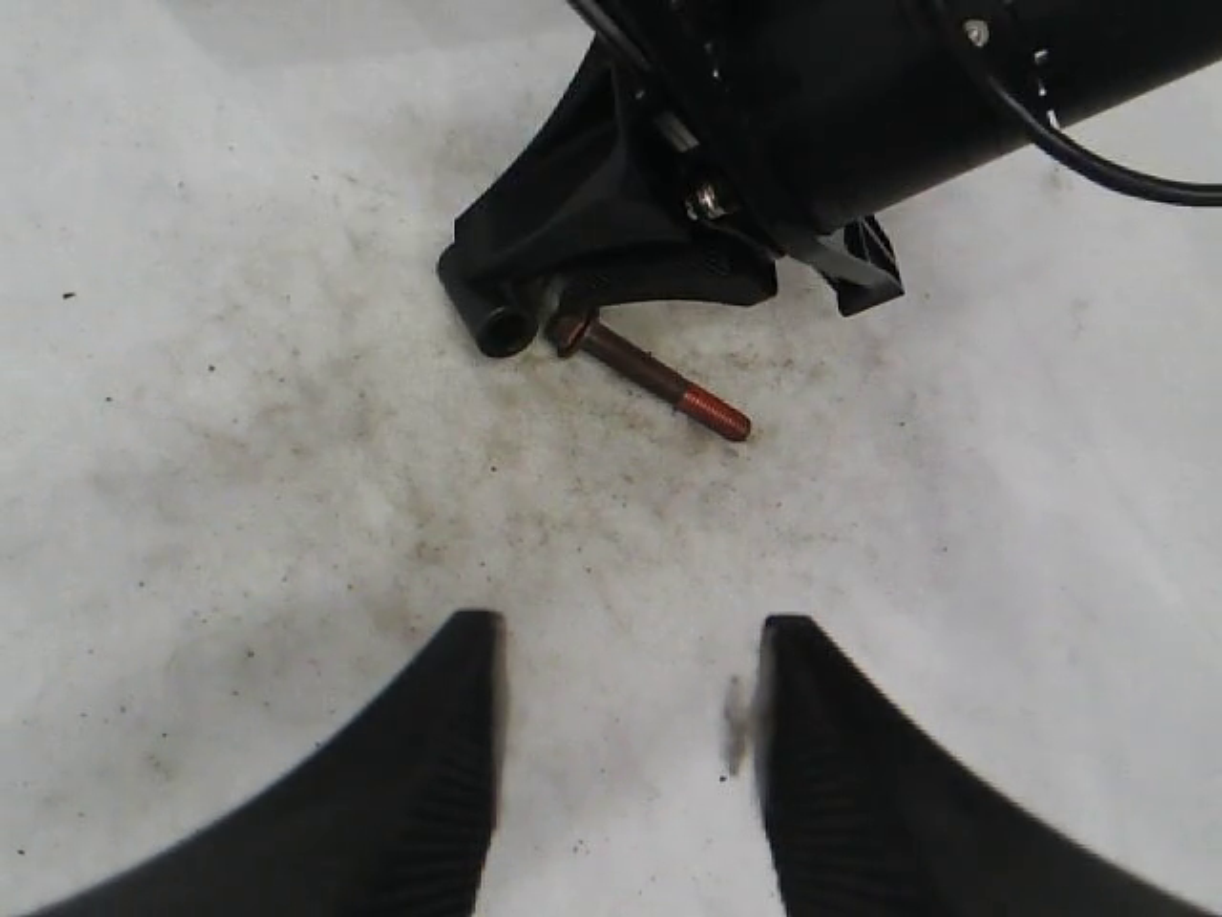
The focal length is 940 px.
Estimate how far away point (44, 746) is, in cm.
19.9
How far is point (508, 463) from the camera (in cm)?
26.6
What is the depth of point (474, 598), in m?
0.250
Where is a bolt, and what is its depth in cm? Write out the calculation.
Pixel: (575, 333)
Edge pixels: (551, 323), (749, 422)
Apparent span = √((749 − 551)² + (422 − 323)²) = 221 px
True span ≈ 7.1 cm
Depth = focal length × true span ÷ apparent span = 940 × 7.1 ÷ 221 = 30.2 cm
